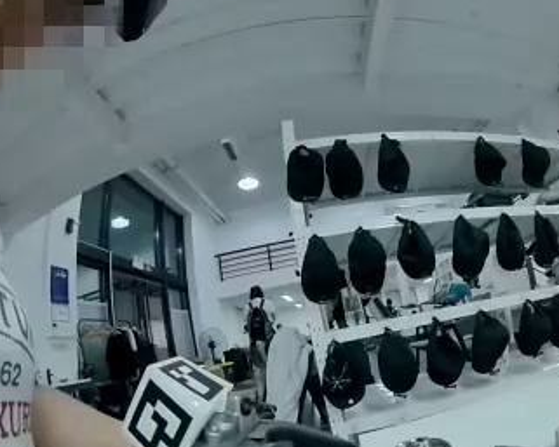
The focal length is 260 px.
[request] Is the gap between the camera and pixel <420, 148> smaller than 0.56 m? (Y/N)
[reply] N.
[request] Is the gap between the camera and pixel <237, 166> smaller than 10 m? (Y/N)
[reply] Y.
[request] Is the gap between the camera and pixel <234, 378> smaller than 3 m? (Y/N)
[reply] N.
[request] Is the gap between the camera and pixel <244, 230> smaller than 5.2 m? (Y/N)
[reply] N.
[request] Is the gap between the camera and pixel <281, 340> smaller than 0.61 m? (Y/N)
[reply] N.
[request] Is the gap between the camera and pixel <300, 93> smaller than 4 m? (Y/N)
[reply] Y.
